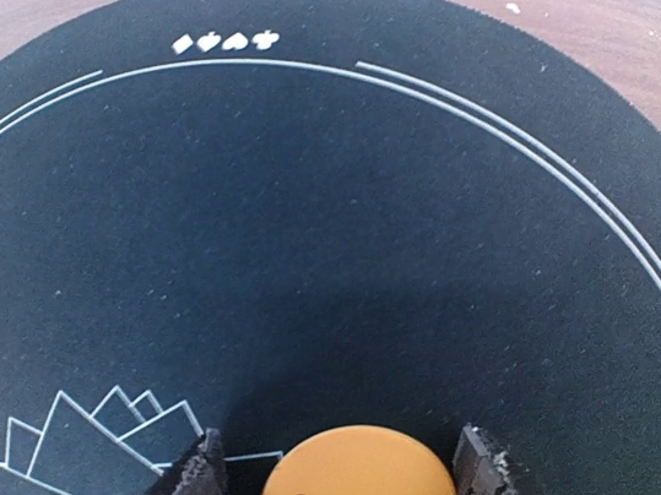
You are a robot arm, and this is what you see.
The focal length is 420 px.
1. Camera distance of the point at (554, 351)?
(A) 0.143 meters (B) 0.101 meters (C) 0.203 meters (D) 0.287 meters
(B)
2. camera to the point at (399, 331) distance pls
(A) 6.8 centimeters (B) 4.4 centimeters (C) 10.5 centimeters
(C)
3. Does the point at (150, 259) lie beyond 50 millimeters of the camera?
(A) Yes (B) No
(A)
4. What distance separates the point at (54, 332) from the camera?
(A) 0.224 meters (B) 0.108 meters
(B)
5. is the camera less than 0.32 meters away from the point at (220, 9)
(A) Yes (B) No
(A)
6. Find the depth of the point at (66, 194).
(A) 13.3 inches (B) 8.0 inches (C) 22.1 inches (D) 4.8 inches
(D)
